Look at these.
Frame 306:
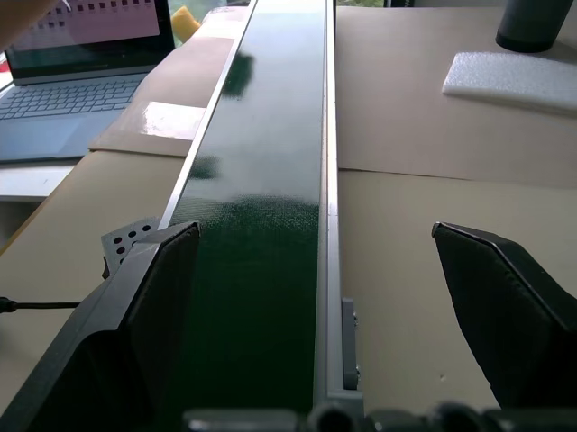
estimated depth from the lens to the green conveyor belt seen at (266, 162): 22.1 centimeters
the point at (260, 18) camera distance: 36.9 centimeters
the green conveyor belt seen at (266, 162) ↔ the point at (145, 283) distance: 16.1 centimeters
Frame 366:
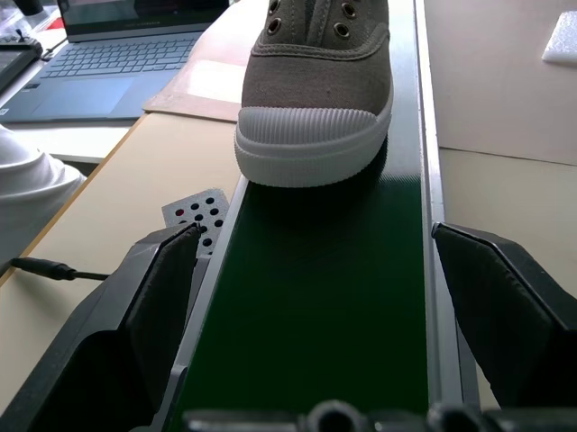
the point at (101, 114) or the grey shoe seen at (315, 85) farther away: the point at (101, 114)
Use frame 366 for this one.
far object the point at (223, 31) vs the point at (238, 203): the point at (223, 31)
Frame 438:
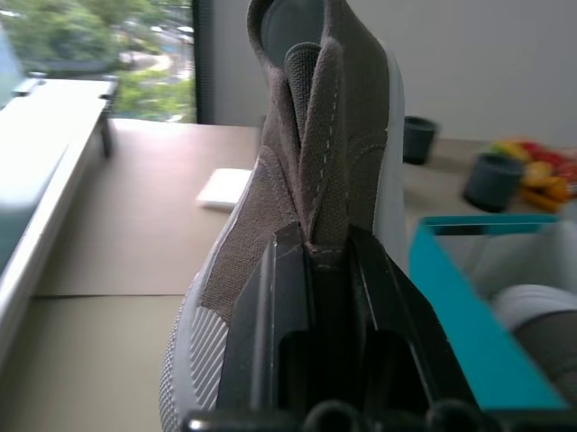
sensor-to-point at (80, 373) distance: 23.3 centimeters
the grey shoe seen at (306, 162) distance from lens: 8.2 centimeters
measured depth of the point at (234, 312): 6.7 centimeters
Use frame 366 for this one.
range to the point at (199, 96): 33.5 centimeters
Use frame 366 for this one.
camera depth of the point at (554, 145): 25.4 centimeters
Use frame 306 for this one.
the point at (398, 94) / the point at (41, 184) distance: 41.7 centimeters
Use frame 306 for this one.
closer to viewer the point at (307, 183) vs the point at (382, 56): the point at (307, 183)
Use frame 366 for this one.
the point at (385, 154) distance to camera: 17.4 centimeters
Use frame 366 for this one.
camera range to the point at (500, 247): 7.5 centimeters
